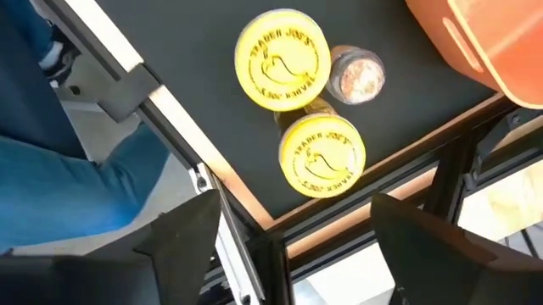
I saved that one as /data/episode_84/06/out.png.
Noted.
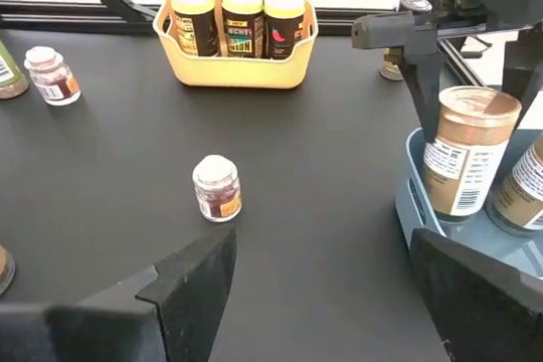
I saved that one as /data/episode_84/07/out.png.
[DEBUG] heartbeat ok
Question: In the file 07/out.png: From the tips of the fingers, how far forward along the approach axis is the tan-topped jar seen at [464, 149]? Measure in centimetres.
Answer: About 14.9 centimetres.

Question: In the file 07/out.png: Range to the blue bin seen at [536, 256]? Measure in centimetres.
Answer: Approximately 31.3 centimetres.

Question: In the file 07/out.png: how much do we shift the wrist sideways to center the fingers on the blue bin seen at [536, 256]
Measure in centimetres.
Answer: I'd say 22.3 centimetres to the right.

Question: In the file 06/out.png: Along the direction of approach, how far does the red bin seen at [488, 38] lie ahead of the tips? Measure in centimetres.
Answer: About 15.4 centimetres, forward only.

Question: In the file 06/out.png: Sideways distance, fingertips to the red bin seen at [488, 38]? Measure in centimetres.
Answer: Just about 17.1 centimetres to the right.

